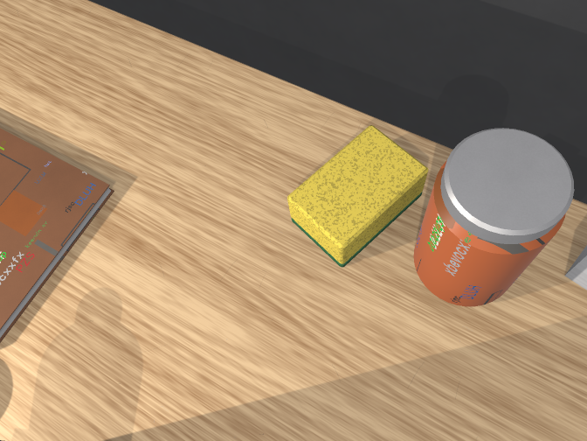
the jar @ (491, 214) observed depth (millimetres):
276
point-to-point distance pixel (506, 23)–pixel (154, 97) (millimetres):
436
the sponge @ (356, 194) range from camera (millimetres):
379
estimated depth of pixel (480, 209) (millimetres):
277
